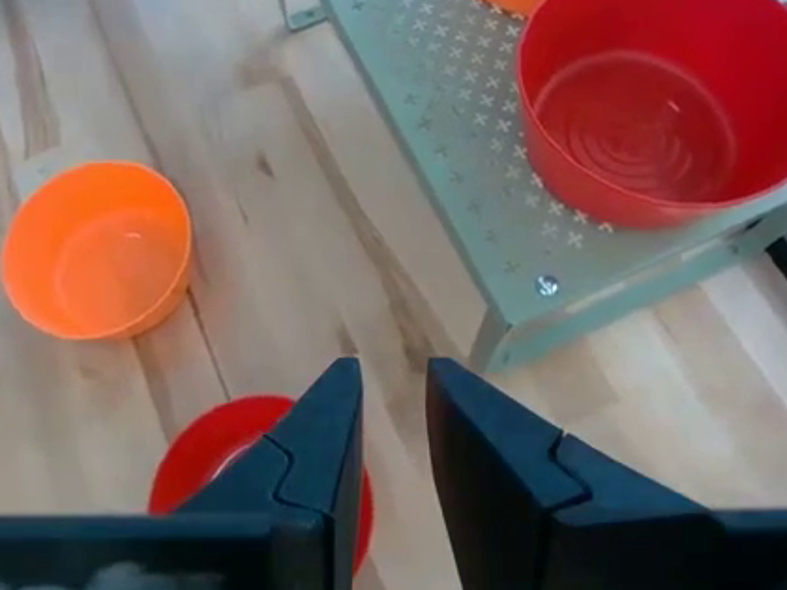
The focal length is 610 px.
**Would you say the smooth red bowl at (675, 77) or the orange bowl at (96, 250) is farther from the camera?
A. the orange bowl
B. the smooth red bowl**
A. the orange bowl

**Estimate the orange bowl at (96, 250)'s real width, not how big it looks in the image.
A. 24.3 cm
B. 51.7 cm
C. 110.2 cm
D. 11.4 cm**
D. 11.4 cm

